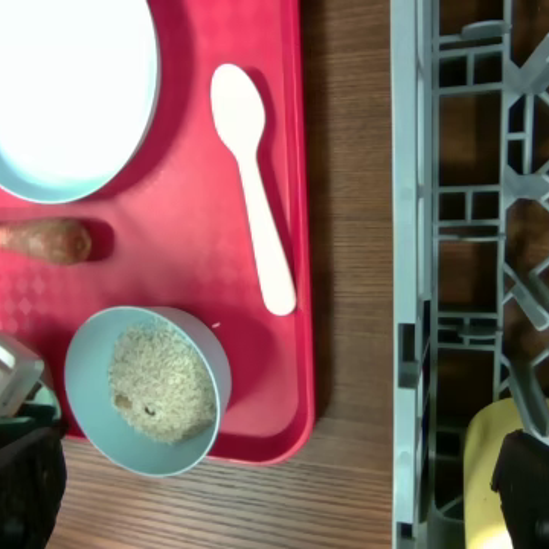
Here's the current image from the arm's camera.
Prompt: Does the carrot lie left or right of the jaws?
Response: left

Prompt: Does the white spoon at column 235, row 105 lie left or right of the jaws?
Response: left

Prompt: Does the red tray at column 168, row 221 lie left or right of the jaws?
Response: left

Prompt: Does the white rice lie left or right of the jaws?
Response: left

